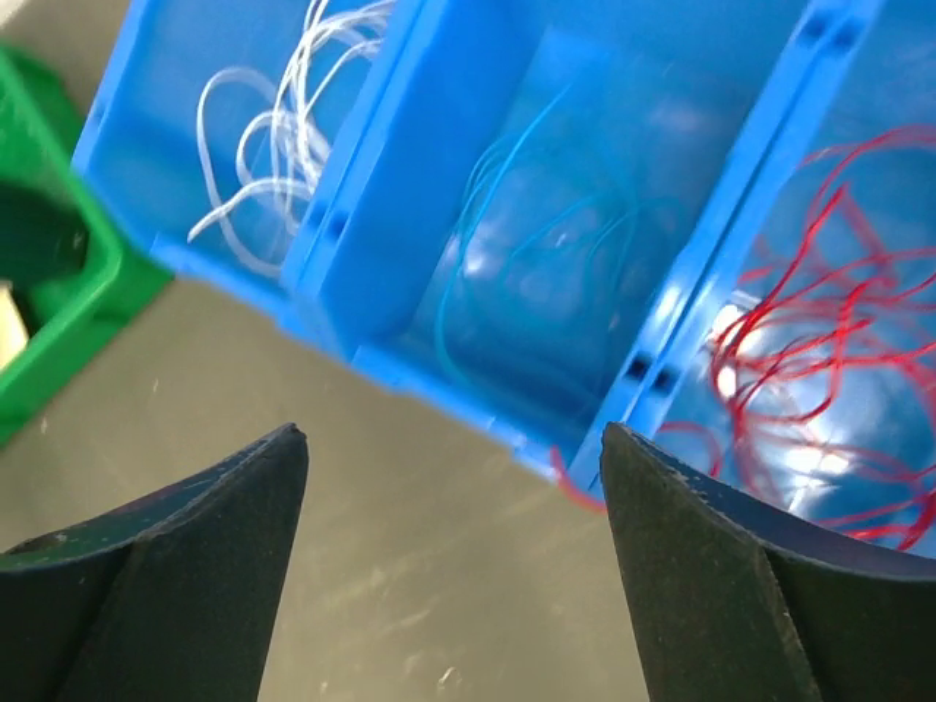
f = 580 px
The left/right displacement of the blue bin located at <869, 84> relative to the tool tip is 18.3 centimeters right.
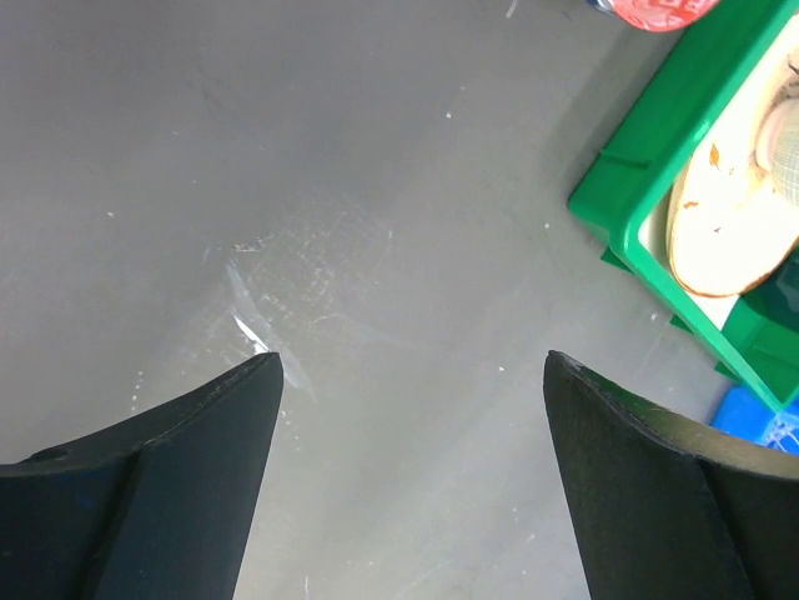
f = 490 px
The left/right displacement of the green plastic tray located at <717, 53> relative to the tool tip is 16.9 centimeters right.
